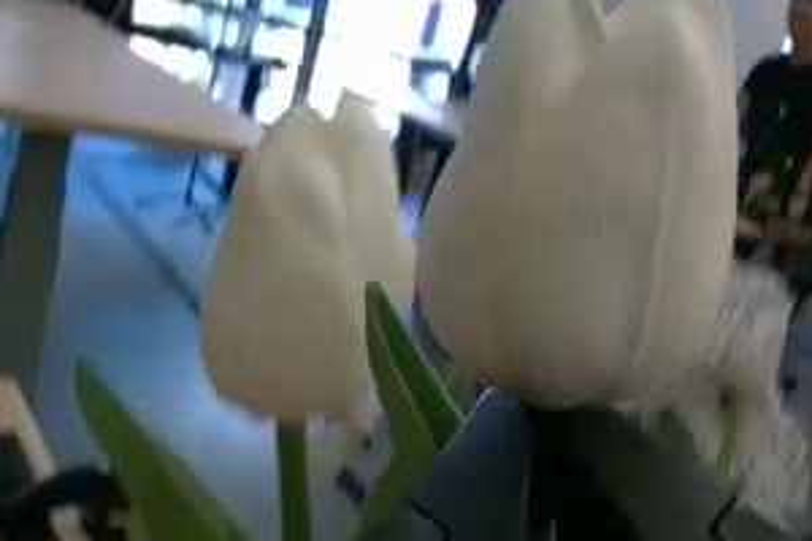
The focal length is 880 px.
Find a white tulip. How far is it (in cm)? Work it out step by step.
Location: (591, 185)
Edge pixels: (441, 176), (734, 186)
Span in pixels = √((734 - 441)² + (186 - 176)²) = 293 px
Actual span ≈ 3.3 cm
Distance = focal length · actual span / span in pixels = 880 · 3.3 / 293 = 9.9 cm
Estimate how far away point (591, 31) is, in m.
0.097
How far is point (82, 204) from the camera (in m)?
3.686
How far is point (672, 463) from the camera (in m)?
0.083
